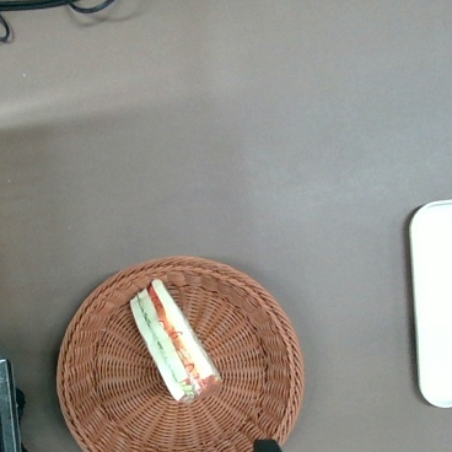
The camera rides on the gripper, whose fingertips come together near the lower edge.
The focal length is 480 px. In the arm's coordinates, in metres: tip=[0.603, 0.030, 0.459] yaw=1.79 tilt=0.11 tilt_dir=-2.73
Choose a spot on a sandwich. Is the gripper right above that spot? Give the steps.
Sandwich: pixel (173, 339)
Spot straight below the gripper: (171, 316)
Offset right in the picture ≈ 0.003 m
Offset up in the picture ≈ -0.022 m
Picture right, in the arm's axes = (cos(yaw), sin(yaw)) = (cos(1.79), sin(1.79)) = (-0.217, 0.976)
Picture up, in the arm's axes = (-sin(yaw), cos(yaw)) = (-0.976, -0.217)
Move = offset right × picture right + offset up × picture up = 0.003 × (-0.217, 0.976) + (-0.022) × (-0.976, -0.217) = (0.021, 0.008) m
New position = tip + move = (0.603, 0.030) + (0.021, 0.008) = (0.624, 0.038) m
Length of the move = √(0.021² + 0.008²) = 0.022 m
Lined up (within 0.02 m)? 0.022 ≥ 0.02, so no
